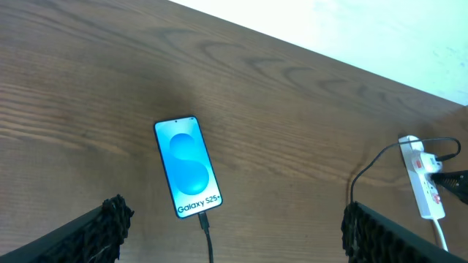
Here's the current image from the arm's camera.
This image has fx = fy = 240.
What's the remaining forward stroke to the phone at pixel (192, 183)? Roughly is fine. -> About 22 cm
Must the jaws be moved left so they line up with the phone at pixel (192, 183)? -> Yes
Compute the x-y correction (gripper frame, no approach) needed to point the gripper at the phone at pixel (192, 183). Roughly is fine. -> Left: 7 cm, then down: 16 cm
